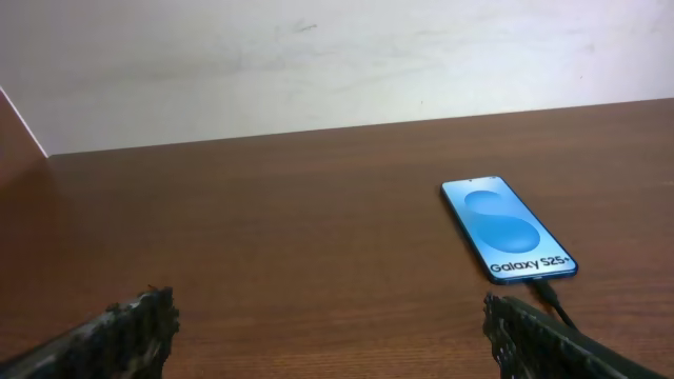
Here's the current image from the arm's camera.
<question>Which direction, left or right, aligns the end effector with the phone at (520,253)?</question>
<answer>Right, as far as I can tell.</answer>
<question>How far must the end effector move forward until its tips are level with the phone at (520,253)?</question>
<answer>About 18.5 centimetres.</answer>
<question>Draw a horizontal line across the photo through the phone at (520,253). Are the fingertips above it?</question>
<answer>No.</answer>
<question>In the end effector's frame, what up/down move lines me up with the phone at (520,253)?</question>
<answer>You'd move 11.7 centimetres down.</answer>
